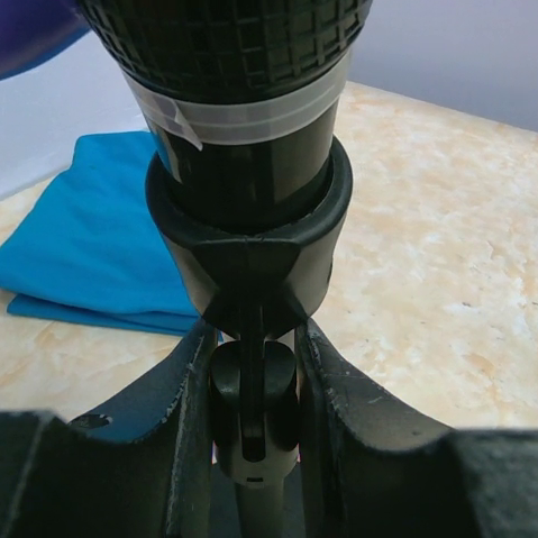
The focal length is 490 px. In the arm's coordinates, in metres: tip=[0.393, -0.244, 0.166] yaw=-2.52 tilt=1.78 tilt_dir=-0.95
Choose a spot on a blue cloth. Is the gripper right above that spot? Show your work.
Blue cloth: pixel (85, 265)
Spot straight below the gripper: below the image
Offset right in the image ≈ -0.126 m
Offset up in the image ≈ 0.176 m
Image right, in the arm's axes = (cos(yaw), sin(yaw)) = (cos(-2.52), sin(-2.52)) = (-0.813, -0.582)
Image up, in the arm's axes = (-sin(yaw), cos(yaw)) = (0.582, -0.813)
Move = offset right × image right + offset up × image up = -0.126 × (-0.813, -0.582) + 0.176 × (0.582, -0.813) = (0.205, -0.070) m
Target = tip + move = (0.393, -0.244) + (0.205, -0.070) = (0.598, -0.314) m
Length of the move = √(0.205² + (-0.070)²) = 0.217 m
Lined up (within 0.02 m)? 0.217 ≥ 0.02, so no
